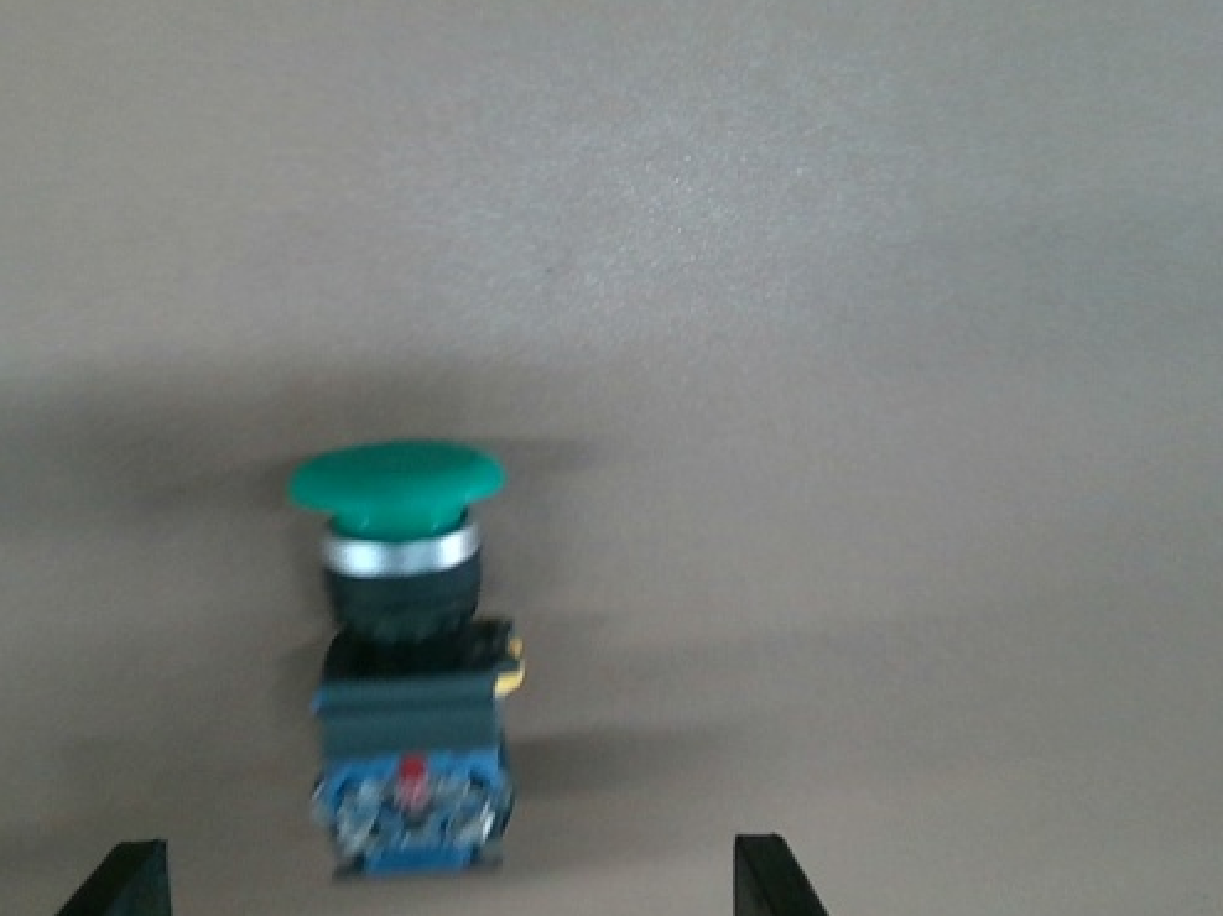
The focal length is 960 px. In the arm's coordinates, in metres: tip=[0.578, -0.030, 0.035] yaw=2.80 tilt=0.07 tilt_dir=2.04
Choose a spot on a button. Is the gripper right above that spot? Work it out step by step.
Button: at (412, 679)
Where the gripper would land: (452, 801)
Offset right in the image ≈ -0.006 m
Offset up in the image ≈ 0.024 m
Image right, in the arm's axes = (cos(yaw), sin(yaw)) = (cos(2.80), sin(2.80)) = (-0.942, 0.335)
Image up, in the arm's axes = (-sin(yaw), cos(yaw)) = (-0.335, -0.942)
Move = offset right × image right + offset up × image up = -0.006 × (-0.942, 0.335) + 0.024 × (-0.335, -0.942) = (-0.002, -0.025) m
Target = tip + move = (0.578, -0.030) + (-0.002, -0.025) = (0.576, -0.055) m
Distance to move = √((-0.002)² + (-0.025)²) = 0.025 m
Lined up (within 0.02 m)? 0.025 ≥ 0.02, so no
